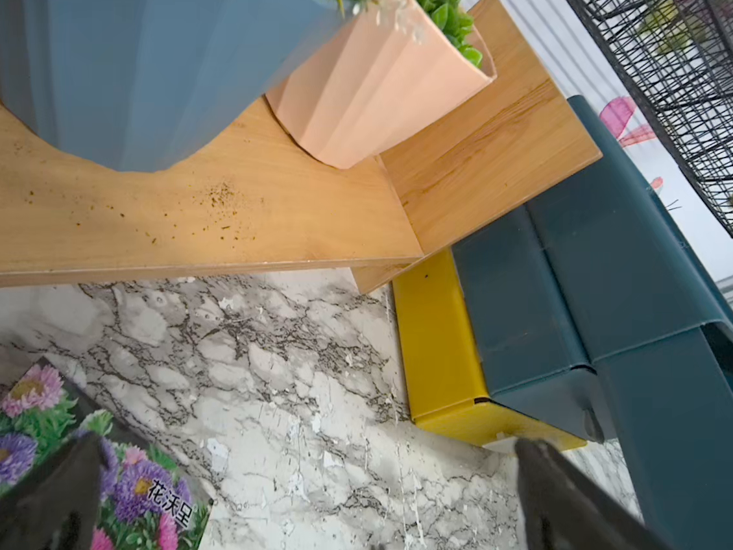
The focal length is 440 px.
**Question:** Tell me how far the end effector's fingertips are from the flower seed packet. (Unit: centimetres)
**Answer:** around 14.9 centimetres

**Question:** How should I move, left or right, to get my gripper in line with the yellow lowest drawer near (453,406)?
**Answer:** right

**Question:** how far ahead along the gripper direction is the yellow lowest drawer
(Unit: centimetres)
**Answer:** around 18.2 centimetres

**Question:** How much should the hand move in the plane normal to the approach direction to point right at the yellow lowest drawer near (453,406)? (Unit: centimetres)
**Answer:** right 11.7 centimetres; down 19.6 centimetres

